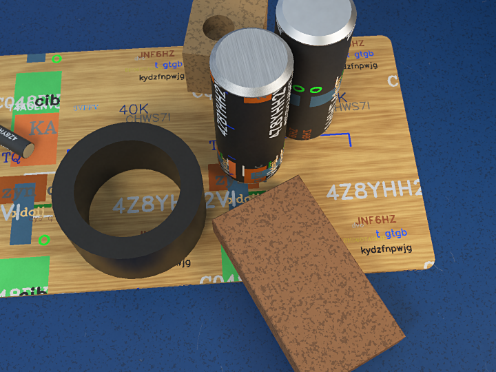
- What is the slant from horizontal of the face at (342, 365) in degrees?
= 0
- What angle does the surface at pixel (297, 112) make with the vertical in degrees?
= 0
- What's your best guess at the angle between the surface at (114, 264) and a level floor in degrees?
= 90
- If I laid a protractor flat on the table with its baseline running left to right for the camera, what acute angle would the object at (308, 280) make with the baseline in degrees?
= 61
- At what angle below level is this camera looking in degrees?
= 65
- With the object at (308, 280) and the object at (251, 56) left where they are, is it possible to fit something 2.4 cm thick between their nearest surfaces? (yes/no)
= no
